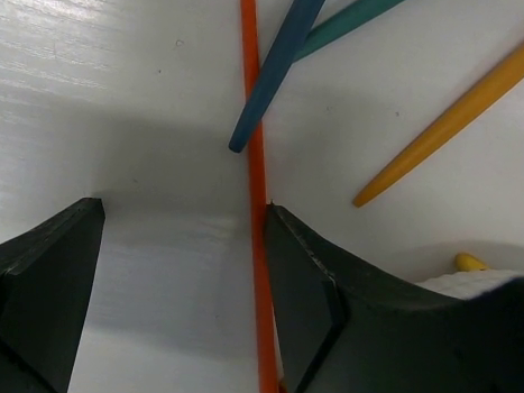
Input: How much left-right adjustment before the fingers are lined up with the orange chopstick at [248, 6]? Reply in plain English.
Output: Lining my fingers up with the orange chopstick at [248, 6] takes a sideways move of 21 mm to the right.
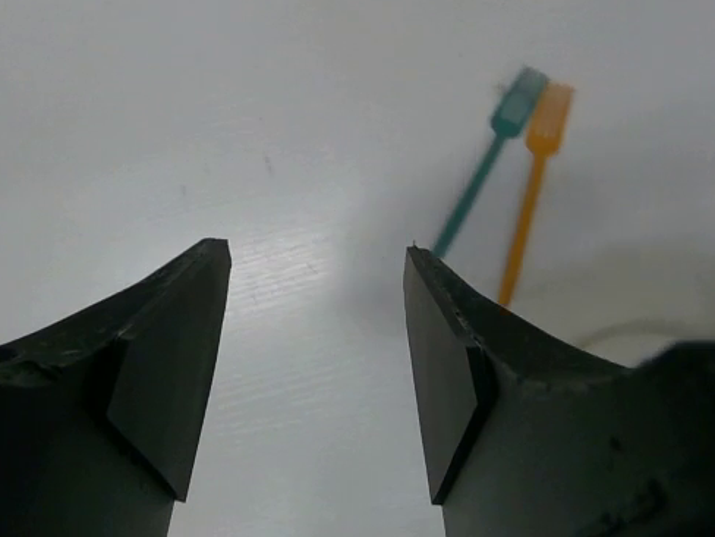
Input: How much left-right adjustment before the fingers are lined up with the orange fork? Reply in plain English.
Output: Lining my fingers up with the orange fork takes a sideways move of 147 mm to the right.
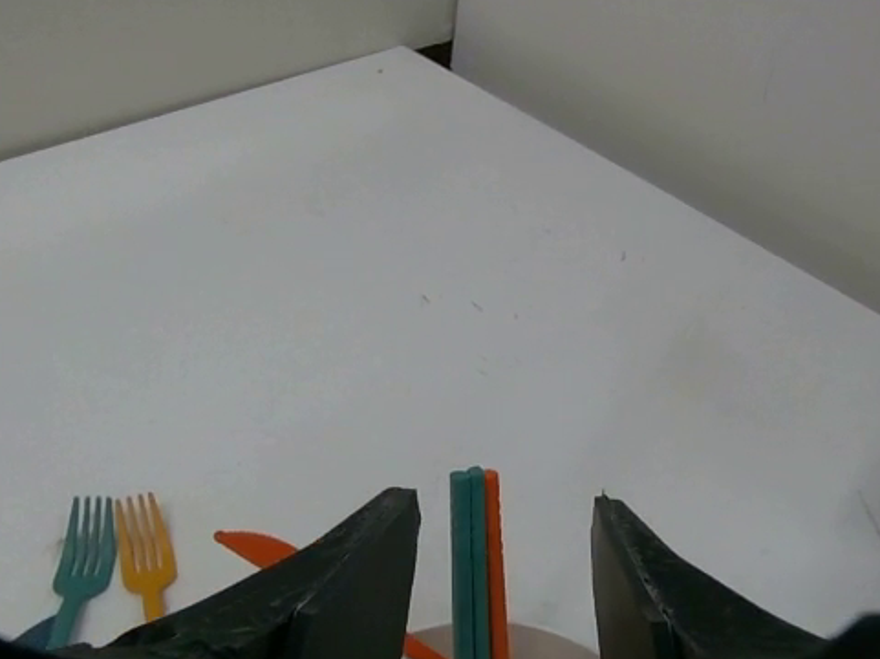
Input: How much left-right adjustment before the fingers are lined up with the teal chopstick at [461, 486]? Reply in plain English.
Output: Lining my fingers up with the teal chopstick at [461, 486] takes a sideways move of 10 mm to the left.
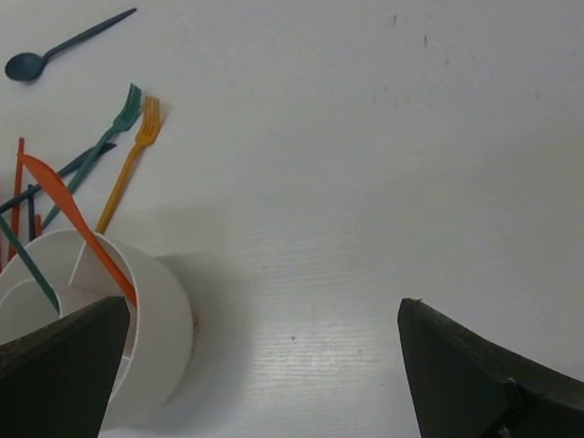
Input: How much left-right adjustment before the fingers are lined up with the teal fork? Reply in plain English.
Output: Lining my fingers up with the teal fork takes a sideways move of 153 mm to the left.
